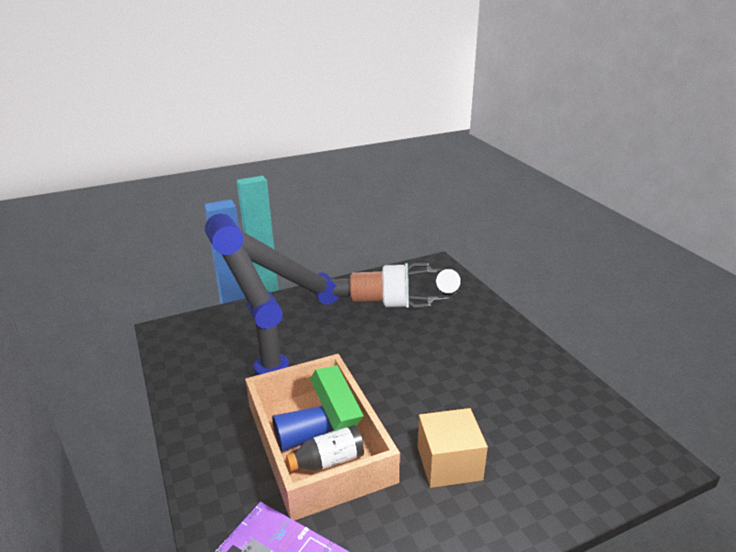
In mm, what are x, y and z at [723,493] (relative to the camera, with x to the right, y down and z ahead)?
(1299, 795, 2131)

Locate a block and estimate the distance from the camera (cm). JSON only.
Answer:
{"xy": [336, 397], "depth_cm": 109.0}

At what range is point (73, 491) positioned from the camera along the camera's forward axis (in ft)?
5.096

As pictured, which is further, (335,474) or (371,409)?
(371,409)

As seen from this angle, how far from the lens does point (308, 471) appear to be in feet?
3.481

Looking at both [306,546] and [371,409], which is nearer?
[306,546]

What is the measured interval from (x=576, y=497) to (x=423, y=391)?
0.365m

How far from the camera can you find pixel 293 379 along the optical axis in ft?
3.970

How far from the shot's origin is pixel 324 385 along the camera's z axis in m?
1.099

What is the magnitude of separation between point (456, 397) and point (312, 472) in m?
0.349

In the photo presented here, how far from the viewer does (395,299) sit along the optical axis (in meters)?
1.404

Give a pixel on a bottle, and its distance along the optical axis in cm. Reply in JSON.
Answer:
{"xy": [327, 450], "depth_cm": 103.7}

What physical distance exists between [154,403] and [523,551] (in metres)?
0.776

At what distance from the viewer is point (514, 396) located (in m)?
1.229

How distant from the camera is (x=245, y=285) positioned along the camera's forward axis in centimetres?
114.5

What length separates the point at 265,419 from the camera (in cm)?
107.7

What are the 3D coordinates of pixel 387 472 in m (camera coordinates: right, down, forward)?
(0.034, 0.342, 1.015)

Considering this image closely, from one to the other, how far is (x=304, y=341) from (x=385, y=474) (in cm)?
47.0

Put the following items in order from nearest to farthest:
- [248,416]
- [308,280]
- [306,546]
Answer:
[306,546]
[248,416]
[308,280]

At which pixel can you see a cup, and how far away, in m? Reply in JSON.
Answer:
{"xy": [300, 427], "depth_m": 1.079}
